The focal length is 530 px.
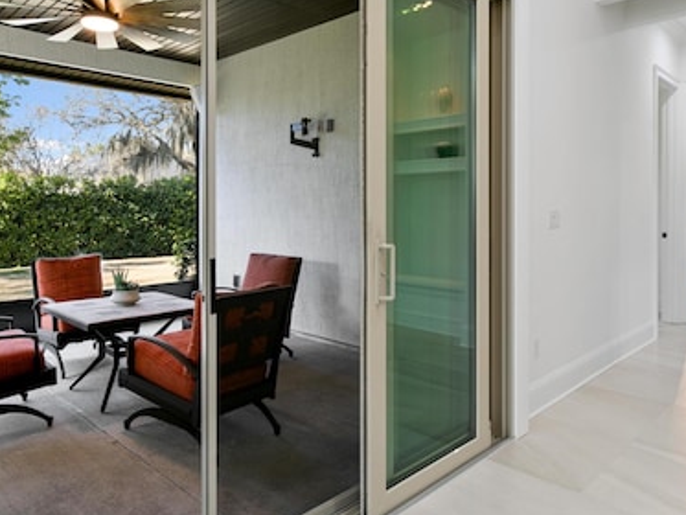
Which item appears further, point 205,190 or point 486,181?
point 486,181

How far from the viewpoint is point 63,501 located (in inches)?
90.8

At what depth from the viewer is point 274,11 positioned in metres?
4.57

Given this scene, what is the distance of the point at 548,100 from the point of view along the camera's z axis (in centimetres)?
325

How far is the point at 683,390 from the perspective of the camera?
380cm

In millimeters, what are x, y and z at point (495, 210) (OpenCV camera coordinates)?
(799, -262, 2926)

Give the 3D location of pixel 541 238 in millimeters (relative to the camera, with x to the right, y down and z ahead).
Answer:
(1145, -129, 3258)

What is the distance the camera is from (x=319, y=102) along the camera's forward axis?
16.7 feet

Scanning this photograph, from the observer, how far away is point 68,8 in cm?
422

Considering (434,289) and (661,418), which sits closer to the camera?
(434,289)

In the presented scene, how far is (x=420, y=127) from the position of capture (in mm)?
2432

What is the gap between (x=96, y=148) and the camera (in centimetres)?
528

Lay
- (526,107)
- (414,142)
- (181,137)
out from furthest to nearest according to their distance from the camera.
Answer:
(181,137) > (526,107) > (414,142)

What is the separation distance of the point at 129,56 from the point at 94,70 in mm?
407

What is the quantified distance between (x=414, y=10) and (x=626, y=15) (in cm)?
259

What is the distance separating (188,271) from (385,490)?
4549 millimetres

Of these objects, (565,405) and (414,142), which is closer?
(414,142)

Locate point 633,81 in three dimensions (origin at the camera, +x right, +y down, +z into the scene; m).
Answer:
(2.31, -1.43, 4.43)

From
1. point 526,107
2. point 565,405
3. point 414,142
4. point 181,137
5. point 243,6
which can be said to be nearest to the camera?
point 414,142

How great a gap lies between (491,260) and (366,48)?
1427mm

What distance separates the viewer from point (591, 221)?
3846 mm

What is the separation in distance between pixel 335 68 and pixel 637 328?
342 centimetres

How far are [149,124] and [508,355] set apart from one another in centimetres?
451
